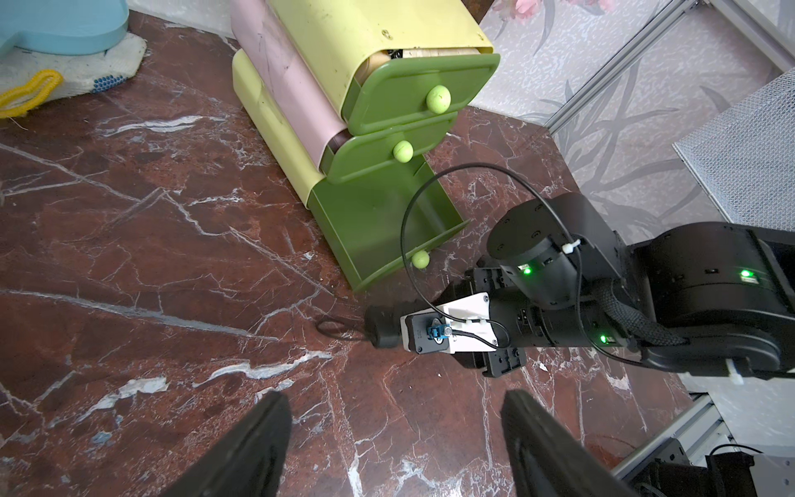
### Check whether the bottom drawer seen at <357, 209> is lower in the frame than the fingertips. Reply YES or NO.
NO

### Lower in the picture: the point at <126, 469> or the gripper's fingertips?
the point at <126, 469>

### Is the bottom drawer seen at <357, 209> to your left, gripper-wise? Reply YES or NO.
YES

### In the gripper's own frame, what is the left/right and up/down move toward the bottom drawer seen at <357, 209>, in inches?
left 2 inches / down 2 inches

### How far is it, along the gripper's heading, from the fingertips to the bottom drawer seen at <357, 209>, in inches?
12 inches

